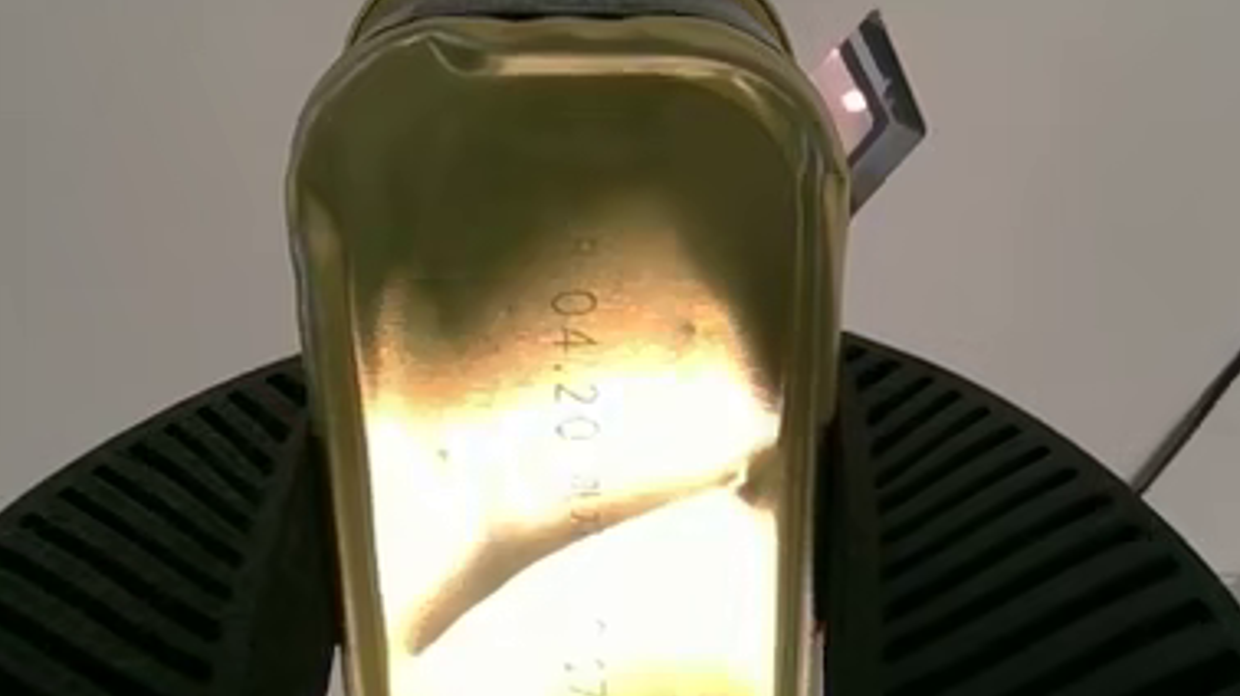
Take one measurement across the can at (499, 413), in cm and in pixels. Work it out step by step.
Physical span ≈ 4.6 cm
Opposite edges: (315, 419), (830, 404)
Apparent span = √((830 − 315)² + (419 − 404)²) = 515 px
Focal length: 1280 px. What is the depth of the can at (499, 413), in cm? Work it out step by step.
Distance from the camera = focal length × physical span / apparent span = 1280 × 4.6 / 515 = 11.4 cm
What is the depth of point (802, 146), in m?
0.108
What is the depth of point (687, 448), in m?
0.116
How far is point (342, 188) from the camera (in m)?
0.106
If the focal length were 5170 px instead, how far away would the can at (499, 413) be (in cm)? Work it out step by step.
Distance from the camera = focal length × physical span / apparent span = 5170 × 4.6 / 515 = 46.2 cm
